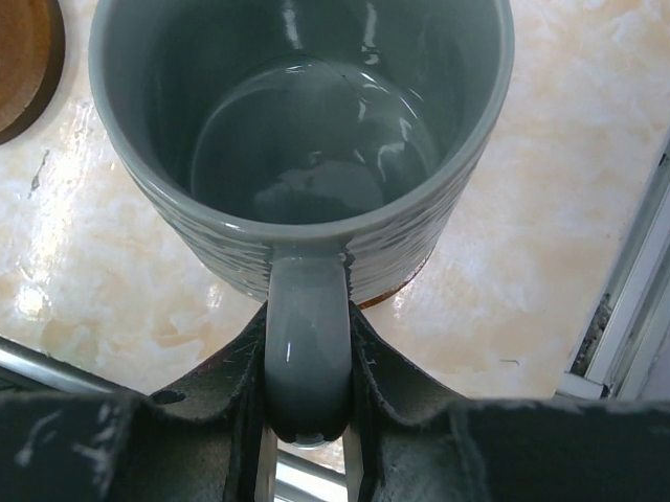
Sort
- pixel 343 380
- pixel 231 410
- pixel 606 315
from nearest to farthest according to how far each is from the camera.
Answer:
pixel 231 410 → pixel 343 380 → pixel 606 315

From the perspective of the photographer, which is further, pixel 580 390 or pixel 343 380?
pixel 580 390

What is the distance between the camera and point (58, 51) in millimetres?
217

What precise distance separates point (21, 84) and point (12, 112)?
0.014 metres

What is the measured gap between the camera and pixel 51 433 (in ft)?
0.104

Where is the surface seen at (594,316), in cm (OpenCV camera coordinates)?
(12.7, 3.2, 22.4)

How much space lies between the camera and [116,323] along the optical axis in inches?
9.07

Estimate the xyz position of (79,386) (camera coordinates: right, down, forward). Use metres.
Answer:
(-0.135, 0.071, 0.233)

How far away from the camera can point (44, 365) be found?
0.767 ft

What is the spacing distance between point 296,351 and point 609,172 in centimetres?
18.9

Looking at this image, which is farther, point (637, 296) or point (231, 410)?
point (637, 296)

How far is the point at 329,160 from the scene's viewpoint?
0.486ft

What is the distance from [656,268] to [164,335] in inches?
10.07

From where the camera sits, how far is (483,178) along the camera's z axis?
0.709 ft

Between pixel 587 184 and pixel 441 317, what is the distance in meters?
0.092

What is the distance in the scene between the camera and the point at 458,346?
0.222 metres

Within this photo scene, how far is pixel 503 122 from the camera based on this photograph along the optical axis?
0.214m

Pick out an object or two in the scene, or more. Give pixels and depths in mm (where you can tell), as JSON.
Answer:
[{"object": "metal rail", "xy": [653, 210], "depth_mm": 225}, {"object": "grey-blue cup", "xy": [298, 136]}]
